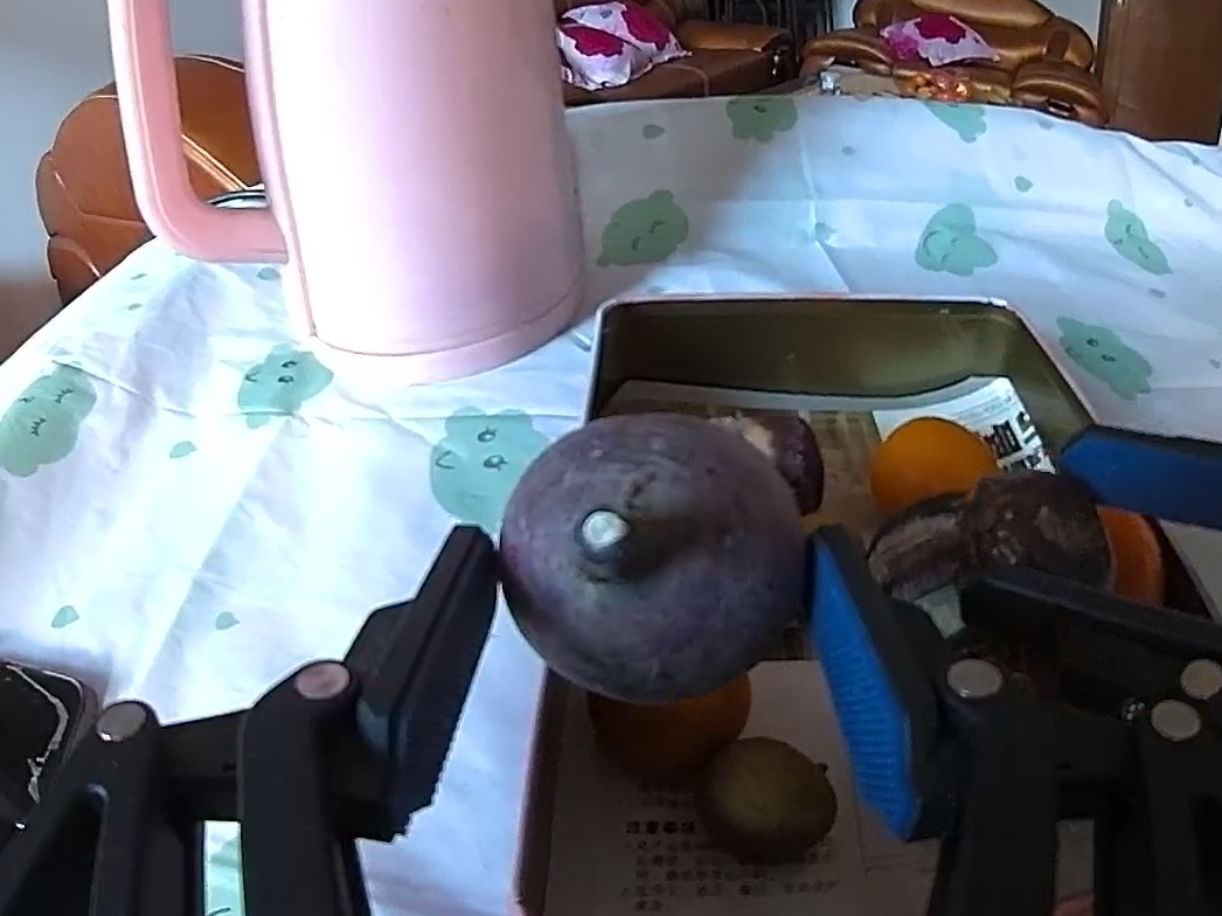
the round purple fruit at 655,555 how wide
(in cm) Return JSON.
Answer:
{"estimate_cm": 4.8}
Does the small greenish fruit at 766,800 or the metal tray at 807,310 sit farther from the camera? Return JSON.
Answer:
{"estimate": "metal tray"}
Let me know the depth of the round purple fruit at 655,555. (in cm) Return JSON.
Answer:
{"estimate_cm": 9.7}
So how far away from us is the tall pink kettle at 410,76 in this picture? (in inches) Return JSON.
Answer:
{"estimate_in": 9.1}
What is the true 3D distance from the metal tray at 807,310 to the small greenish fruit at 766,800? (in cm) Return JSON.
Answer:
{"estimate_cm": 16.6}
